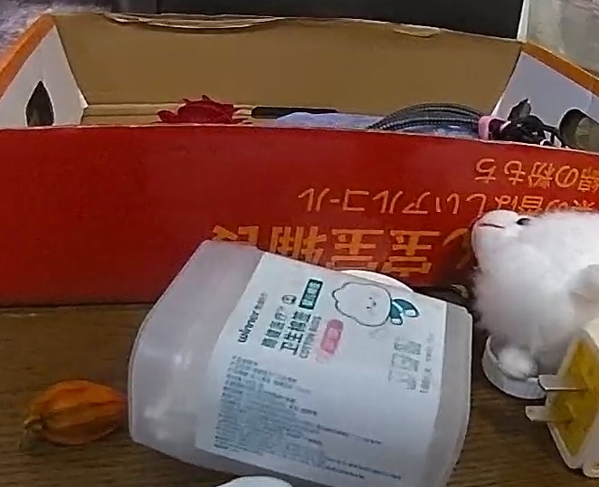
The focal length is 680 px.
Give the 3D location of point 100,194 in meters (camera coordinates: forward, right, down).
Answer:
(0.219, -0.066, -0.017)

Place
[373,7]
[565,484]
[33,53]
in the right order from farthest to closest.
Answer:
[373,7], [33,53], [565,484]

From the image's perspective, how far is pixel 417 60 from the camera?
45.5 centimetres

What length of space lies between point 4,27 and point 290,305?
13.50 inches

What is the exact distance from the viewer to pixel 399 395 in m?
0.155

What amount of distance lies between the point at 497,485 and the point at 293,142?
126 millimetres

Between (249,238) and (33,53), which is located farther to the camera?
(33,53)

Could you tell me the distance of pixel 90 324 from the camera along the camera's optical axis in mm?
236

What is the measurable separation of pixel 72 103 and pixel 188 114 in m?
0.109

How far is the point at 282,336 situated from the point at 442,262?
0.113 metres

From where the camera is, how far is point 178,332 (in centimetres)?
16.3

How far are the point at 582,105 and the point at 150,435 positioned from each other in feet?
1.124

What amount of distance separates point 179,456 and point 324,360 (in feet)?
0.162

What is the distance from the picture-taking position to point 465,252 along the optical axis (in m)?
0.261

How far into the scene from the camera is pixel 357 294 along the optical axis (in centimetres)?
18.9

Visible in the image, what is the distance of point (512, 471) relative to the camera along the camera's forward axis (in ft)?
0.633

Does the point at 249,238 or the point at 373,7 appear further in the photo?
the point at 373,7

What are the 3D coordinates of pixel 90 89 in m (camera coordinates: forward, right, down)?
(0.422, -0.134, -0.104)

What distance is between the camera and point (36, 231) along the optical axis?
0.222m

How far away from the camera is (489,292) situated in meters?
0.219

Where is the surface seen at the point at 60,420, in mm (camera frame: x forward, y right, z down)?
(177, -67, 49)

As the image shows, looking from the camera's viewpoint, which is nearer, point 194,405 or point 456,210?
point 194,405

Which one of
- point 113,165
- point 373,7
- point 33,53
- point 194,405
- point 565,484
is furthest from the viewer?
point 373,7
